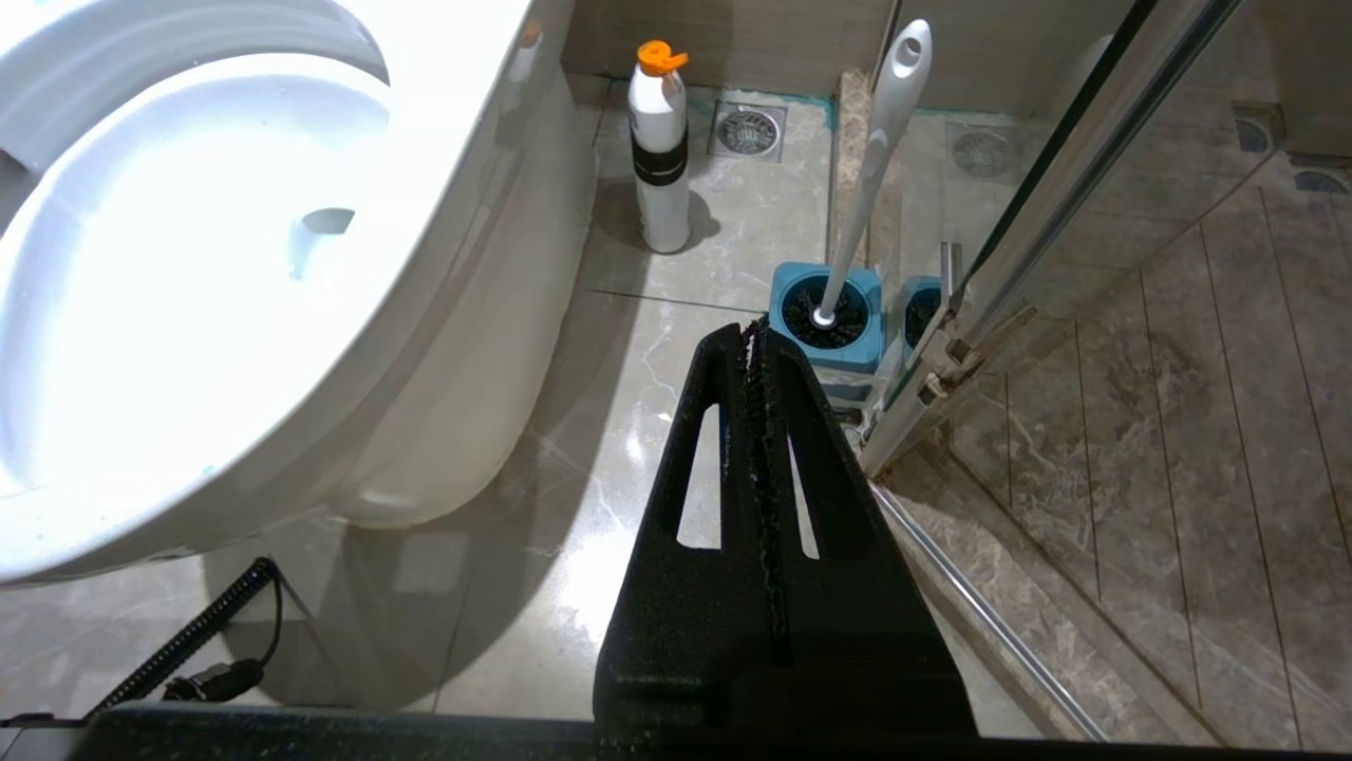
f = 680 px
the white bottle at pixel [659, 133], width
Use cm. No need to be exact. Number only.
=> 6
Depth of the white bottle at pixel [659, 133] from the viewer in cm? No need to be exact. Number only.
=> 65
